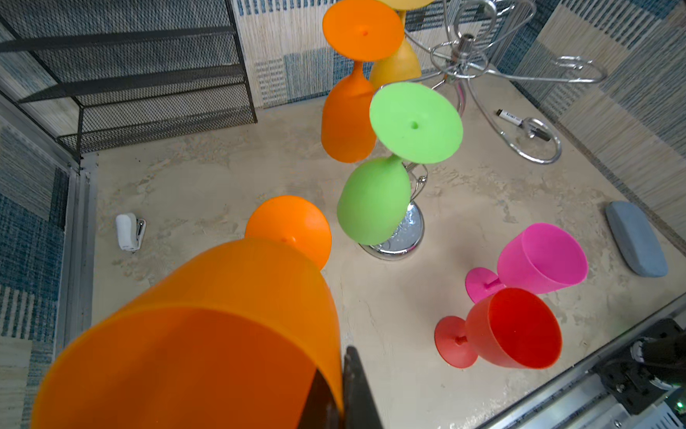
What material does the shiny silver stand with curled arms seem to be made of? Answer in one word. Metal
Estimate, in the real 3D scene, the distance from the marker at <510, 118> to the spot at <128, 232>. My estimate is 90.6 cm.
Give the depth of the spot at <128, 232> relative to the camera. About 44.6 cm.
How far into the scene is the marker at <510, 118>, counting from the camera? Somewhere near 71.0 cm.
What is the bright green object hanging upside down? It is a stemmed drinking glass, or goblet.
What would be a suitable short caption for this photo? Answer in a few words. Colourful goblets around a curly rack
